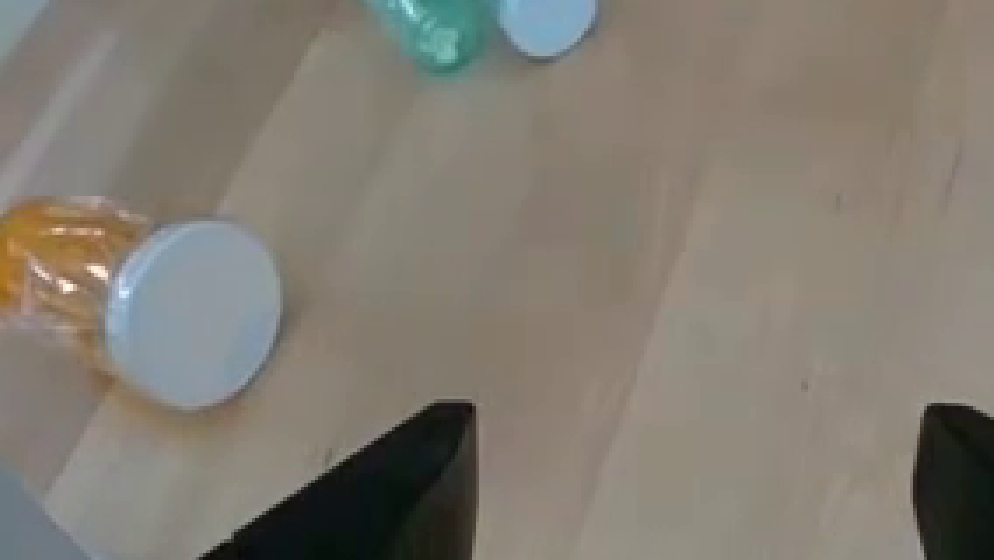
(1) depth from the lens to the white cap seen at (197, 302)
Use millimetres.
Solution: Around 270 millimetres
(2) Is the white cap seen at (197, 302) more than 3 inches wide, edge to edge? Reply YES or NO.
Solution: NO
